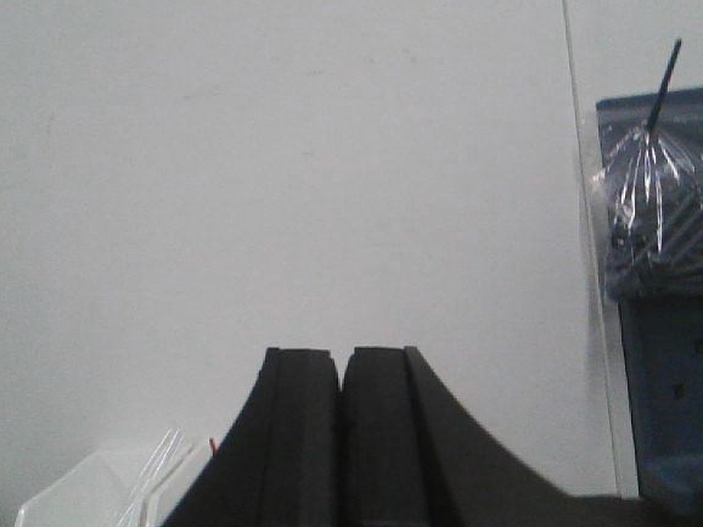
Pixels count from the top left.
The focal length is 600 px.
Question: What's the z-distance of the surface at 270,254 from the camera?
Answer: 0.900 metres

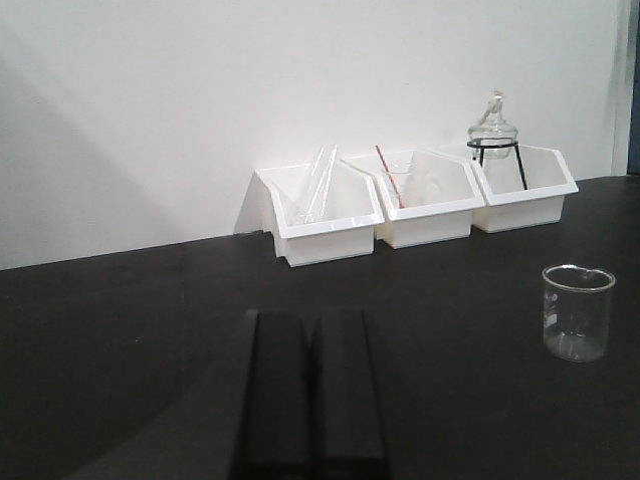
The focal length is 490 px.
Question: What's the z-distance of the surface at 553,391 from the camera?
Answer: 0.414 metres

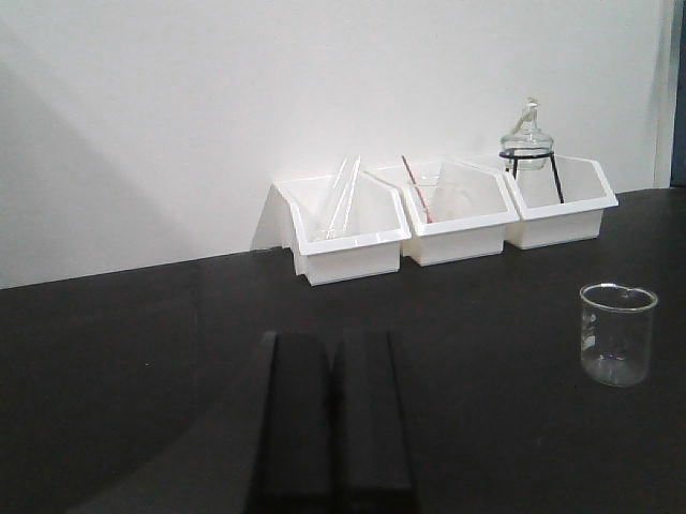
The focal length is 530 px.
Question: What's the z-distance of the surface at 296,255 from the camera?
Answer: 0.760 metres

